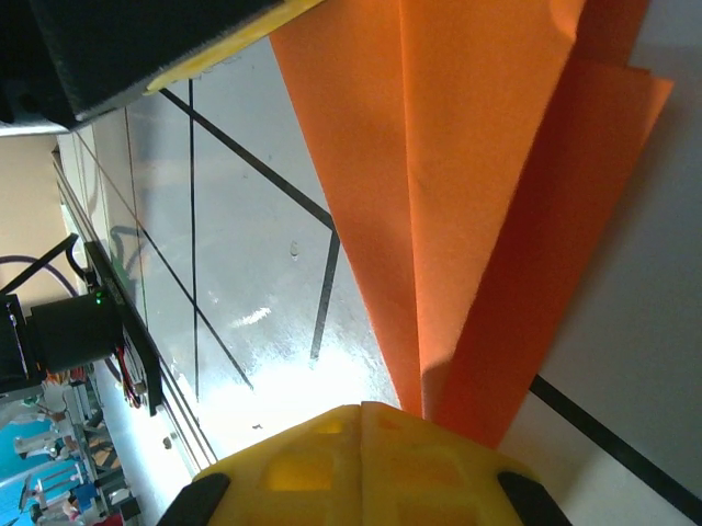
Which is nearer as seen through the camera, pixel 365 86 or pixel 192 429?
pixel 365 86

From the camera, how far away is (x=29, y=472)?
273.2cm

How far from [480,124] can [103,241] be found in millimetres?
423

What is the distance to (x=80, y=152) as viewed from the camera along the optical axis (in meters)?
0.401

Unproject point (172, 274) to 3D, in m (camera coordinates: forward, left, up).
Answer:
(0.249, 0.102, -0.004)

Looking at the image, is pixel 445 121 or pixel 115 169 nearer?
pixel 445 121

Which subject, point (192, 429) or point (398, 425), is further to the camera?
point (192, 429)

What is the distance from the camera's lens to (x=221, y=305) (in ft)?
0.647

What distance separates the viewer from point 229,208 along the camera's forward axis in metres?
0.166

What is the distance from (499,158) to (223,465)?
0.214ft

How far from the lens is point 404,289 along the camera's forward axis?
0.097 metres

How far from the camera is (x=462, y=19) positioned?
0.230 feet

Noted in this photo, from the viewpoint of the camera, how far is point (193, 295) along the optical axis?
22.7 centimetres

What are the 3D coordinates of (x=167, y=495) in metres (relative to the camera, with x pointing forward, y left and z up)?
(0.461, 0.197, -0.246)

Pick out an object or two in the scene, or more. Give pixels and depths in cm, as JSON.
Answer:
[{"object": "paper", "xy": [472, 164], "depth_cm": 7.3}]

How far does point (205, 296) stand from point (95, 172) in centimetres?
22.8

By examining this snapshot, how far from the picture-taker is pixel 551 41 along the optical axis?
0.202 ft

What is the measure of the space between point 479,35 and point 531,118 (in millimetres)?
16
